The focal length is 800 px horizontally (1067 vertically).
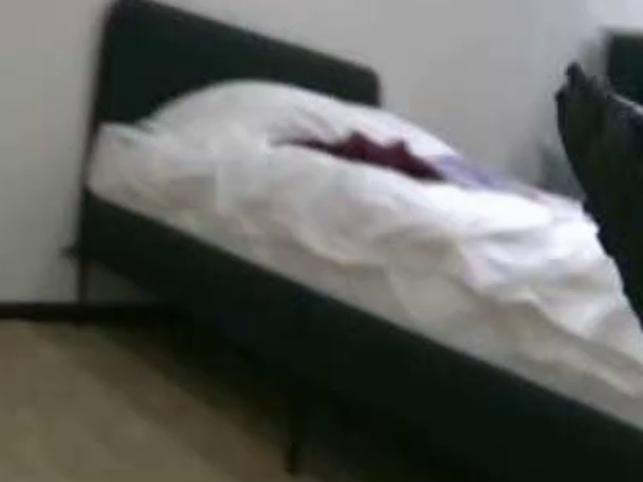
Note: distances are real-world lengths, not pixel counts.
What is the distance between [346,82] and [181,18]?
38.20 inches

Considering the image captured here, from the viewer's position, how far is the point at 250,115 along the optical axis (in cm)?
246.6

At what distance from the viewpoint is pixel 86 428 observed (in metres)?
1.85

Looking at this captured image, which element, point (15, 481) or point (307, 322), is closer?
point (15, 481)

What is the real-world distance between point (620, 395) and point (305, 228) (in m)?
0.72

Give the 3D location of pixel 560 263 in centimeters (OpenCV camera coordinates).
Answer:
(42.2, 2.3, 156.6)

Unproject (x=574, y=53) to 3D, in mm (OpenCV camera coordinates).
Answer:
(1503, -872, 5114)

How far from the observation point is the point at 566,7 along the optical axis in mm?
5090

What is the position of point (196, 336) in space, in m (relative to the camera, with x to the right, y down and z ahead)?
(-0.445, 0.249, 2.811)

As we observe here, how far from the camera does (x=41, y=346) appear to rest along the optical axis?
7.492 feet

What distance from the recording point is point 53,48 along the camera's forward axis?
2389 mm

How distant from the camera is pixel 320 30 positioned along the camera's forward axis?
3.36 metres

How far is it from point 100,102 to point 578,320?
162.6 centimetres

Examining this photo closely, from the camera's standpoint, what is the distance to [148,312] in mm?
2934

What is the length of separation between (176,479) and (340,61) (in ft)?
6.58

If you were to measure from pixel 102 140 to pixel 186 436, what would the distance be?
0.92 metres

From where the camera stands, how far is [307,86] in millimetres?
3287

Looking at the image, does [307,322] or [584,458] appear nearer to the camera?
[584,458]

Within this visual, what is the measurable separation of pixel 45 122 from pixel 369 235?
116.9cm

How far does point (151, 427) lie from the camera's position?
197.8 cm
